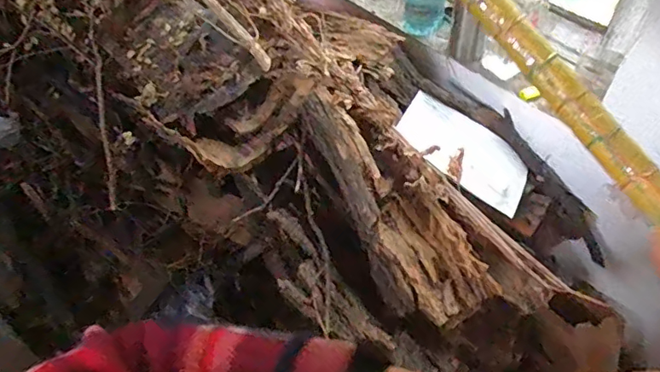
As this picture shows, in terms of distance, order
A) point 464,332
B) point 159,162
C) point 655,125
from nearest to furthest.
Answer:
point 655,125, point 464,332, point 159,162

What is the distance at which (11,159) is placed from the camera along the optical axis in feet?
3.955

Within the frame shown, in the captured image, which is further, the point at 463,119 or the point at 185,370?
the point at 463,119

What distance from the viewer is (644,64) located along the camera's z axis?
670mm

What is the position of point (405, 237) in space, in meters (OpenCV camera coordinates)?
(0.121, 0.083, 0.825)

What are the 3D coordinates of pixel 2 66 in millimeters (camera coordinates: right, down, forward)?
(-712, -260, 1117)

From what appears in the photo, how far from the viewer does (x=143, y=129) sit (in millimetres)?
1036

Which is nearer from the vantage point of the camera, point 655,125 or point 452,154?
point 655,125

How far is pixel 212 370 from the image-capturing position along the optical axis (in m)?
0.285

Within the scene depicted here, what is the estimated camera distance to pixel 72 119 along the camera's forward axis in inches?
46.44

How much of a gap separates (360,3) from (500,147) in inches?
16.83

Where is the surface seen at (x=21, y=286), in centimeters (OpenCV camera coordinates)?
(-71.2, 23.2, 118.9)

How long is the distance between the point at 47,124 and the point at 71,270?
338mm

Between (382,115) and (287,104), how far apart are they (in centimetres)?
19.7

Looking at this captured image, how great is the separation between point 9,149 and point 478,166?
3.461 ft

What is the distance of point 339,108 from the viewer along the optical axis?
30.85 inches

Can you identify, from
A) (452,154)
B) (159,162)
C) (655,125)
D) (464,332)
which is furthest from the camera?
(159,162)

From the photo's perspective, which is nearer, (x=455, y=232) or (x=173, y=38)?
(x=455, y=232)

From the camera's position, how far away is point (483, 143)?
868 millimetres

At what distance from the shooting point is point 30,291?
3.905 feet

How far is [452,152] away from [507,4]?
0.471 meters

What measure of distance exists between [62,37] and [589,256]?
1.109 m

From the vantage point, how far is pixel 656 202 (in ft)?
1.122
